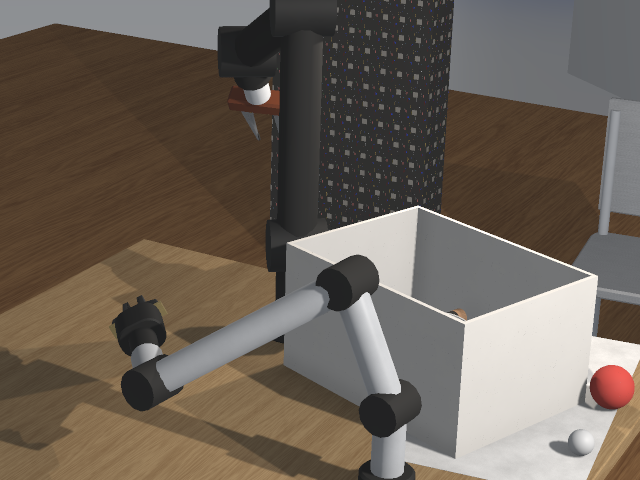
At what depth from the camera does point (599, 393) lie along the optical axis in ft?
7.642

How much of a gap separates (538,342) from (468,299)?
0.292 meters

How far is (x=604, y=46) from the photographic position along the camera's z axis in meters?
7.296

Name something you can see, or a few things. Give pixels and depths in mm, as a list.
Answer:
- ball (581, 442): 2193 mm

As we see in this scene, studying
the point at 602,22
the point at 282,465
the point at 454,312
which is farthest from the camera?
the point at 602,22

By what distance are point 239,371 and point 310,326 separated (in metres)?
0.151

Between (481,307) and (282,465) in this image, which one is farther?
(481,307)

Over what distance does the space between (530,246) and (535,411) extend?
304.6 centimetres

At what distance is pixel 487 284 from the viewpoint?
2.480m

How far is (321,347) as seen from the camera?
2.383m

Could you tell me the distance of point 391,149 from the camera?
15.730 ft

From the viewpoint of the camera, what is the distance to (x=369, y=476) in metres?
2.072

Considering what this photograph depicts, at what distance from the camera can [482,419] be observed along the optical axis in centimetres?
221.0

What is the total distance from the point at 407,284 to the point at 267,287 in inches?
12.02

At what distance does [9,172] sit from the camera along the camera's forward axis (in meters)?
5.892

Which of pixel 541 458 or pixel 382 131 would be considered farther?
pixel 382 131

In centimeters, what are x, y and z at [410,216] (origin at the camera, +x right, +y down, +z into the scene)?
(15.7, -4.1, 256.3)

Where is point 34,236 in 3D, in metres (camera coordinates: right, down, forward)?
(-1.016, -0.012, 5.248)
